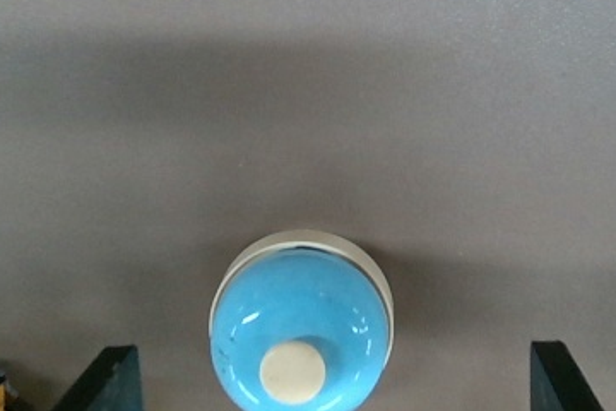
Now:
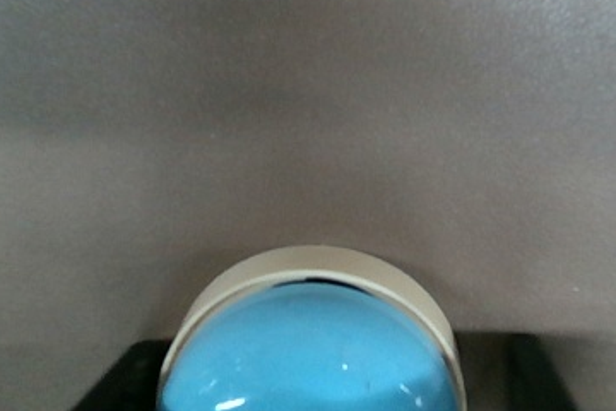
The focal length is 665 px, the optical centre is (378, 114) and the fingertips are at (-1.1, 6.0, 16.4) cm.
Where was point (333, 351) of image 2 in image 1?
[312, 285]
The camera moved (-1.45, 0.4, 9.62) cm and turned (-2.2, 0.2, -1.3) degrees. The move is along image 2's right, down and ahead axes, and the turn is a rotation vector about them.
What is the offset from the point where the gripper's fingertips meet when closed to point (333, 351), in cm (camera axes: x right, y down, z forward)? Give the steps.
Same point in image 1: (312, 285)
Lens distortion: small
Without the rotation = (312, 285) rotated by (2.2, -0.2, 1.3) degrees = (307, 257)
Shift in y = 257 - 351 = -94 px
Pixels from centre = 257 - 114 = 143 px
Depth = (focal length · move down - pixels from centre · move ahead) / shift = (665 · 0.4 - 143 · 9.62) / (-94) = (266 - 1375.66) / (-94) = -1109.66 / (-94) = 11.8 cm
Right of the camera = (x - centre x) · depth / focal length = (333 - 378) · 11.8 / 665 = -0.8 cm
Down from the camera = (y - centre y) · depth / focal length = (351 - 114) · 11.8 / 665 = 4.2 cm
From the fingertips = (right, down, depth) - fingertips = (-0.8, 4.2, 11.8) - (-1.1, 6.0, 16.4) = (0.3, -1.8, -4.6) cm
Between the fingers? no
